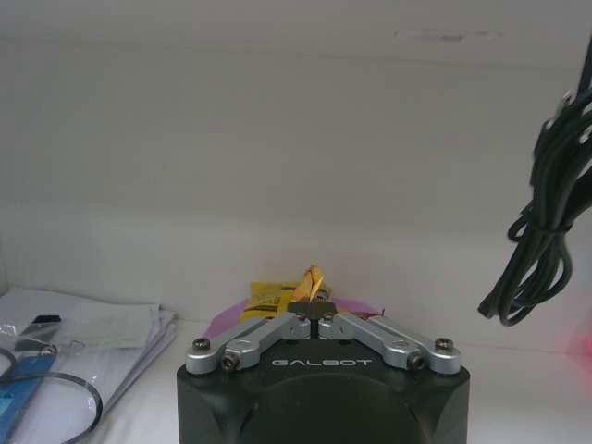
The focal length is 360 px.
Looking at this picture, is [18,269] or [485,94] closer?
[485,94]

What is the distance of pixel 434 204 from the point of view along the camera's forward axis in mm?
438

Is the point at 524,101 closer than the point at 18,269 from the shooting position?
Yes

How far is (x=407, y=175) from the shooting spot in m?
0.430

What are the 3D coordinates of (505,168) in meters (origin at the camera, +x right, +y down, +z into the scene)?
(0.249, -0.066, 0.419)

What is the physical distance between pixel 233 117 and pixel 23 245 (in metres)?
0.335

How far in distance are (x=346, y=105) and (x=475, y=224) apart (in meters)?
0.212

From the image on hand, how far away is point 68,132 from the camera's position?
0.442 m

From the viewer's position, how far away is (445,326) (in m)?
0.476

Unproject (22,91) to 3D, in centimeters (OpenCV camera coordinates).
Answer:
(-32.3, -16.2, 43.2)

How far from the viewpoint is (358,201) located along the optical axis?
0.442m

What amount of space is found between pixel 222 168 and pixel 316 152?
0.116 metres

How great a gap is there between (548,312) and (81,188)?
61.7 centimetres

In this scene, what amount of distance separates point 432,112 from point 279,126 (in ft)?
0.575

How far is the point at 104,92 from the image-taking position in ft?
1.400

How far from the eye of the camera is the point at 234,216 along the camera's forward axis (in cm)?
45.8

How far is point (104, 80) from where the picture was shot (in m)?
0.423

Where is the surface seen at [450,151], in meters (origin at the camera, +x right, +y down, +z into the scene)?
(0.184, -0.086, 0.420)

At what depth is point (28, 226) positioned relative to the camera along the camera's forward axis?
1.564 feet

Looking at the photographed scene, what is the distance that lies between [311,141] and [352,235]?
0.417 feet
